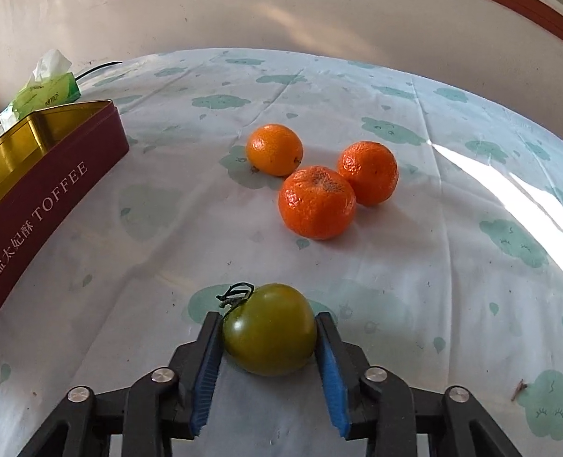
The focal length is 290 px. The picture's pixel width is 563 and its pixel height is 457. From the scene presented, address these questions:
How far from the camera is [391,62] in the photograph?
563 mm

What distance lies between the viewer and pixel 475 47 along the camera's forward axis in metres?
0.445

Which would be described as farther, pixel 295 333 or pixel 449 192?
pixel 449 192

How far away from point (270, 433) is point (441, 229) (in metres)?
0.156

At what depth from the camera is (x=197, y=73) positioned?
15.06 inches

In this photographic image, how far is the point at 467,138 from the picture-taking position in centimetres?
26.5

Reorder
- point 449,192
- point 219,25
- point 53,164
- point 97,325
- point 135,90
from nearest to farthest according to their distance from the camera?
1. point 97,325
2. point 53,164
3. point 449,192
4. point 135,90
5. point 219,25

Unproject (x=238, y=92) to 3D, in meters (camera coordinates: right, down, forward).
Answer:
(-0.050, -0.163, 0.315)

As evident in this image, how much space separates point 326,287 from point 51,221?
19.4 centimetres

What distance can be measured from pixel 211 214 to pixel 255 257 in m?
0.044

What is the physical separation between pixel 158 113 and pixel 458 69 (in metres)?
0.637

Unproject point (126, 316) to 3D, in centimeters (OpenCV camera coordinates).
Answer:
(-7.8, 4.3, 12.5)

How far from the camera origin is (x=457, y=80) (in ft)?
1.703

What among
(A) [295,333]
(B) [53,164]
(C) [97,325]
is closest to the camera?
(A) [295,333]

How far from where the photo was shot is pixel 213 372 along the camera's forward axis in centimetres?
8.6

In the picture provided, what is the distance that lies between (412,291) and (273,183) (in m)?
0.112

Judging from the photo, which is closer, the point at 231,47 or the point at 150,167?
the point at 150,167

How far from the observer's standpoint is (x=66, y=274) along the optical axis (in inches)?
5.51

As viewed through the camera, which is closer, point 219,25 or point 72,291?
point 72,291

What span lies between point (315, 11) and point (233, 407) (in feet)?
2.435

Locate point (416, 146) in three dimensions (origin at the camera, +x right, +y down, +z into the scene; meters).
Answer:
(0.124, -0.077, 0.239)

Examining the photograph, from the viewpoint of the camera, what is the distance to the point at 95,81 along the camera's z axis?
0.440 meters

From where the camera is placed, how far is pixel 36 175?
14.0 cm
